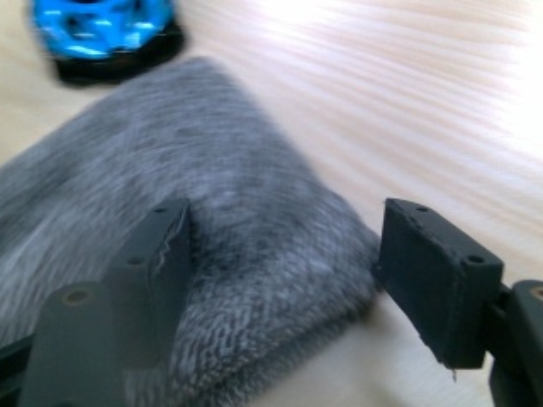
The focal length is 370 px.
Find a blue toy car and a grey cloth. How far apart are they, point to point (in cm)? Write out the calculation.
Blue toy car: pixel (111, 38), depth ≈ 16.0 cm
Grey cloth: pixel (175, 139), depth ≈ 11.8 cm
Difference in the image plane ≈ 6.4 cm
Depth difference = 16.0 - 11.8 = 4.2 cm
Total distance = sqrt(difference in the image plane^2 + depth difference^2) = sqrt(6.4^2 + 4.2^2) = 7.7 cm
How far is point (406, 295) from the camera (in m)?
0.083
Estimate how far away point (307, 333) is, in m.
0.091
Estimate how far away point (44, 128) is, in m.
0.162
